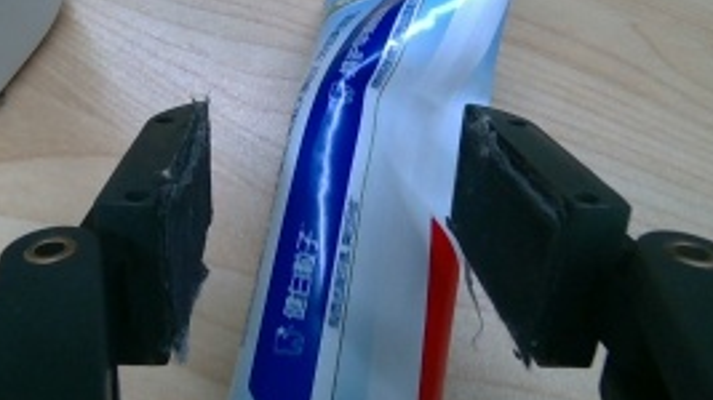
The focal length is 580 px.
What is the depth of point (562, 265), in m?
0.072
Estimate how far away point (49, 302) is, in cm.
6.0
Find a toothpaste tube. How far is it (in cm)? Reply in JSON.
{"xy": [345, 348], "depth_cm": 9.7}
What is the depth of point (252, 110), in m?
0.153
